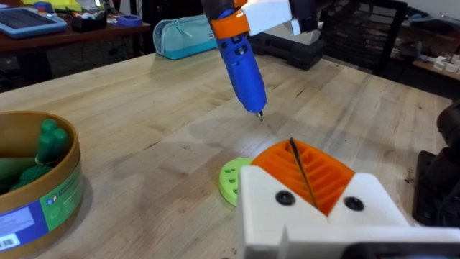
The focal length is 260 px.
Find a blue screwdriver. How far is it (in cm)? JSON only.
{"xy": [243, 61], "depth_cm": 32.5}
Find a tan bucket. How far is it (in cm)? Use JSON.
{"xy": [43, 194], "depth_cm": 23.2}
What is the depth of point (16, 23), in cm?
99.2
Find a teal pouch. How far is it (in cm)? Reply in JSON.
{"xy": [182, 36], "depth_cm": 72.7}
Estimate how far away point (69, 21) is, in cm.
115.5
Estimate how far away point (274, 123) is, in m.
0.52
